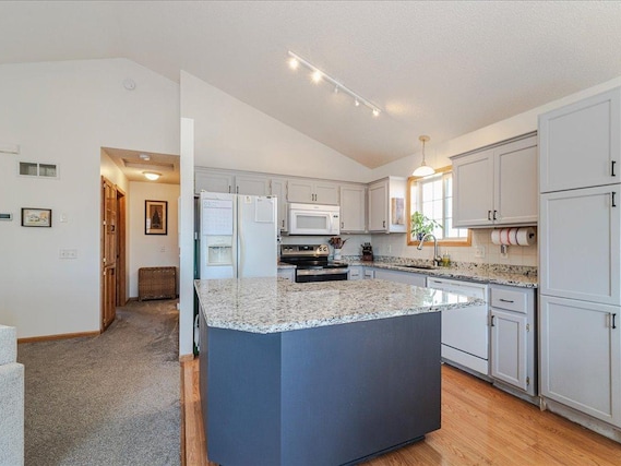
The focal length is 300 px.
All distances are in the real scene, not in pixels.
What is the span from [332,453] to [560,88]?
316 cm

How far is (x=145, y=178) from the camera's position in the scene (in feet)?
18.8

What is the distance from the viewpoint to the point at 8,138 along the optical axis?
3.38 m

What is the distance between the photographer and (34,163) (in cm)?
348

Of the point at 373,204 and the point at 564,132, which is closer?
the point at 564,132

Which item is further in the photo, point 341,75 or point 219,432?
point 341,75

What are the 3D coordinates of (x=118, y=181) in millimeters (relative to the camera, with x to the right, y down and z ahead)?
(-3218, -857, 4856)

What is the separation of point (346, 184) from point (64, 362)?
402 cm

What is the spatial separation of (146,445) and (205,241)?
6.00 ft

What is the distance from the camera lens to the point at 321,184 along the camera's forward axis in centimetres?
447

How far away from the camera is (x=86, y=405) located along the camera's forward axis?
214 centimetres

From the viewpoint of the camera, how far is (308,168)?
473 centimetres

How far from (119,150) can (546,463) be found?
504 centimetres

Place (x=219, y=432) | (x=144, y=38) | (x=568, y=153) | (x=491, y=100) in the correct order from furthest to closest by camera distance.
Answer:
(x=144, y=38), (x=491, y=100), (x=568, y=153), (x=219, y=432)

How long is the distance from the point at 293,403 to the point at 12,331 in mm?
1348

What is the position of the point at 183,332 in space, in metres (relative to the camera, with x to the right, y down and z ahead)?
(-1.33, 1.04, 3.07)

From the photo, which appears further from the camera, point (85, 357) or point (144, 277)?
point (144, 277)

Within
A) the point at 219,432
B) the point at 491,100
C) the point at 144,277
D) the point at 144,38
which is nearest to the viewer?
the point at 219,432

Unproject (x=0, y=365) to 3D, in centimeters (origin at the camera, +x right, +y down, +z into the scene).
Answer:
(-136, 58, 126)

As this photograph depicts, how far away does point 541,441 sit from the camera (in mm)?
1874

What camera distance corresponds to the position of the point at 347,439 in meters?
1.50

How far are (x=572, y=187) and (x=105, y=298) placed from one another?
16.8ft

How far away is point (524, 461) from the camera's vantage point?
1692 millimetres
